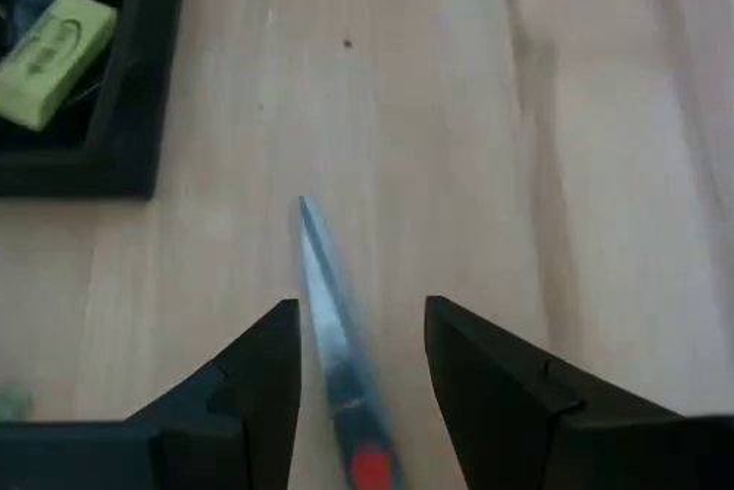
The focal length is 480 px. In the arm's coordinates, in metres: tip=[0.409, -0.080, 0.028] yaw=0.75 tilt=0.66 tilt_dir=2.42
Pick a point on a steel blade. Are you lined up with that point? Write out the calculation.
Steel blade: at (330, 305)
Going straight down, the gripper lands at: (357, 327)
Gap right in the image ~ -0.009 m
Gap up in the image ~ 0.007 m
Image right, in the arm's axes = (cos(yaw), sin(yaw)) = (cos(0.75), sin(0.75)) = (0.732, 0.682)
Image up, in the arm's axes = (-sin(yaw), cos(yaw)) = (-0.682, 0.732)
Move = gap right * image right + gap up * image up = -0.009 * (0.732, 0.682) + 0.007 * (-0.682, 0.732) = (-0.011, -0.001) m
Target = tip + move = (0.409, -0.080) + (-0.011, -0.001) = (0.398, -0.081) m
Length of the move = sqrt((-0.011)**2 + (-0.001)**2) = 0.011 m
Lined up (within 0.02 m)? 0.011 < 0.02, so yes
